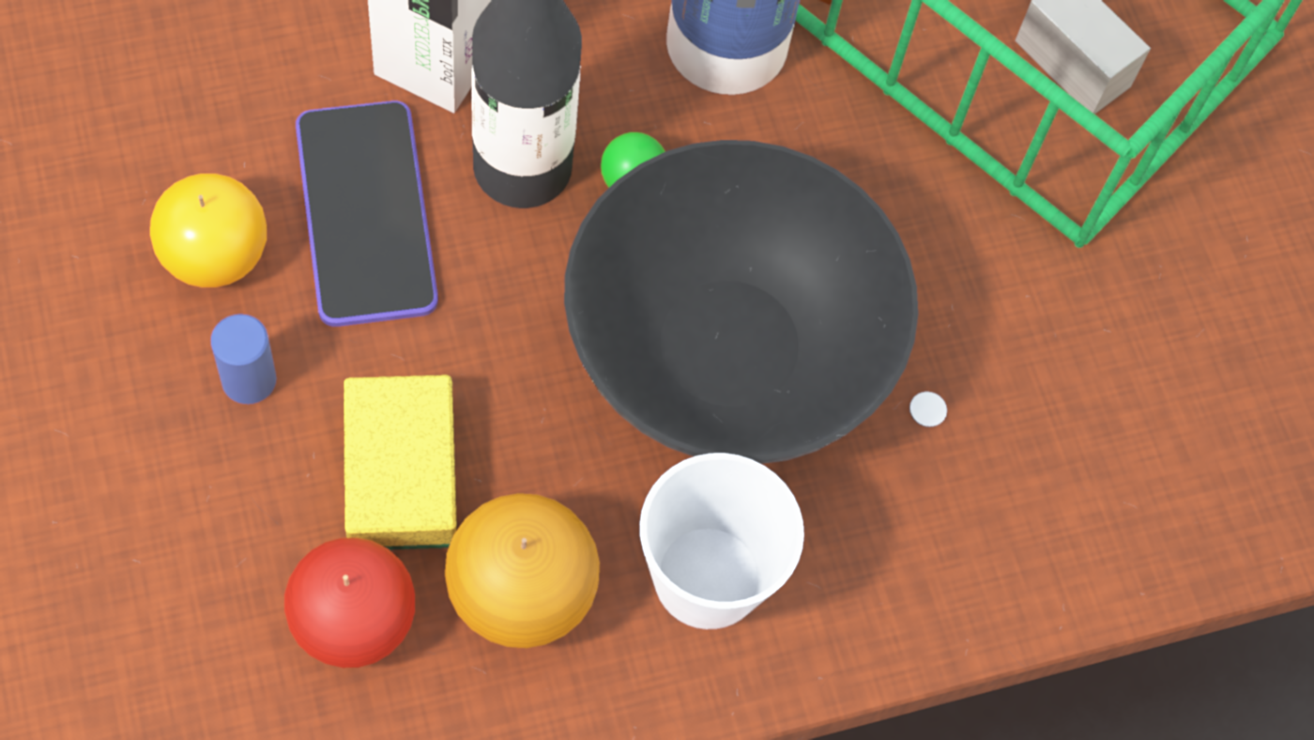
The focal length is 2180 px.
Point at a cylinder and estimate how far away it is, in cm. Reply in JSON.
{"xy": [244, 359], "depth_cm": 118.9}
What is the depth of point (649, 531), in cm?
115.7
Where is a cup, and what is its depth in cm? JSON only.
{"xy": [719, 538], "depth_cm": 122.3}
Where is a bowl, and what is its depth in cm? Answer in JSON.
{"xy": [741, 300], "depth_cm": 128.4}
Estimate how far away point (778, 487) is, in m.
1.160
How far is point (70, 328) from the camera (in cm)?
125.0
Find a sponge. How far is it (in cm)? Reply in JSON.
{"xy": [400, 461], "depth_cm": 119.6}
